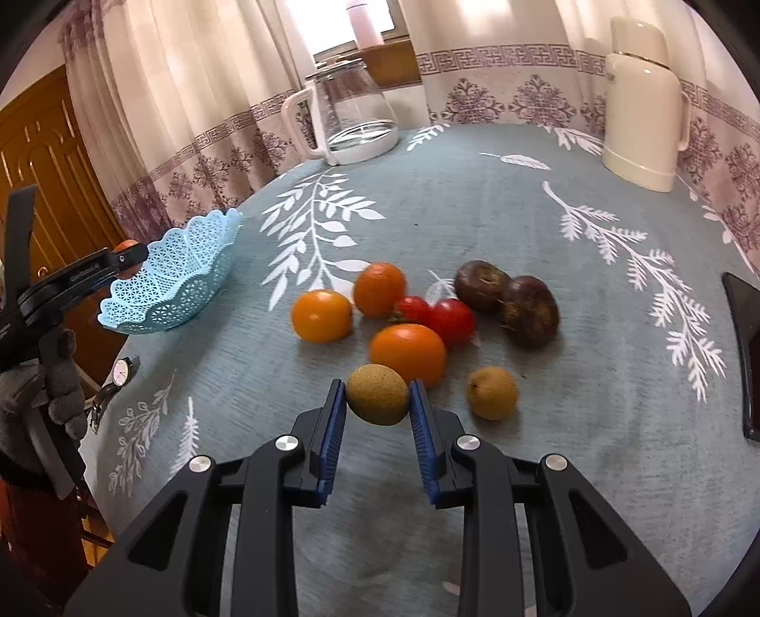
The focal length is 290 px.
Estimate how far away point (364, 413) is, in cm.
11.4
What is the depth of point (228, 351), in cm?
22.5
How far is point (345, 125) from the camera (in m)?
0.45
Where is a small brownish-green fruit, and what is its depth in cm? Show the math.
Pixel: (377, 400)
Endpoints: (377, 364), (377, 425)
Span in pixels = 425 - 364 = 61 px
True span ≈ 2.5 cm
Distance = focal length * true span / span in pixels = 290 * 2.5 / 61 = 11.9 cm
